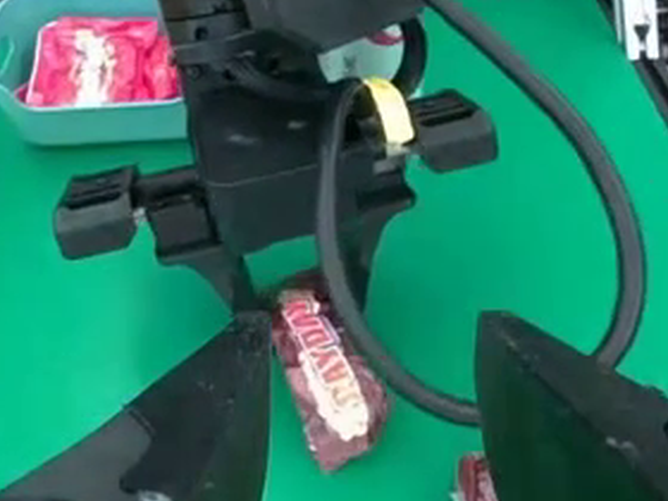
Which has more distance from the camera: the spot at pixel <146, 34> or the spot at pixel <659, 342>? the spot at pixel <146, 34>
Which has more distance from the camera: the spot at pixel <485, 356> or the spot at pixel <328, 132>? the spot at pixel <328, 132>
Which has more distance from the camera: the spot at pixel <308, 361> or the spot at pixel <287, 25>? the spot at pixel <308, 361>
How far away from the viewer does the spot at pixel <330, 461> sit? 0.316 m
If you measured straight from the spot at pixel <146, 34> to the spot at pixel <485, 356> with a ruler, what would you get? 0.422 m
